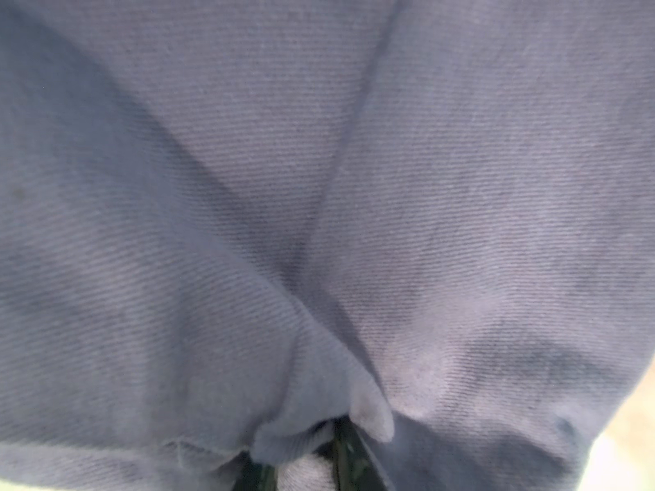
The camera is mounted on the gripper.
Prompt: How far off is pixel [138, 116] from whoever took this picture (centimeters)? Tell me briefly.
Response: About 6.5 cm from the camera.

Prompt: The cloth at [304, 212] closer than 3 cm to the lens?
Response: no

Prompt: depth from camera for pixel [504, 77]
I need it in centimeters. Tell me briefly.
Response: The depth is 7.3 cm.

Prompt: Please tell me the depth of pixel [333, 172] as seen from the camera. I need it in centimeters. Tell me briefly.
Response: About 7.6 cm.

